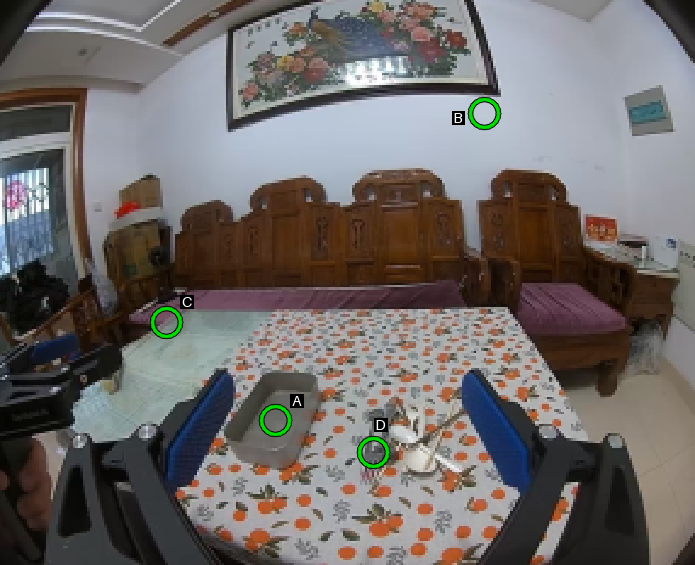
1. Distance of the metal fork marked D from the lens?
Approx. 0.4 metres.
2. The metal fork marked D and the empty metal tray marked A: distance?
Approx. 0.2 metres.
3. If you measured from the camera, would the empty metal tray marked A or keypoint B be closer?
The empty metal tray marked A.
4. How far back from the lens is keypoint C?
Approx. 1.0 metres.
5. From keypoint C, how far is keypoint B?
Approx. 2.0 metres.
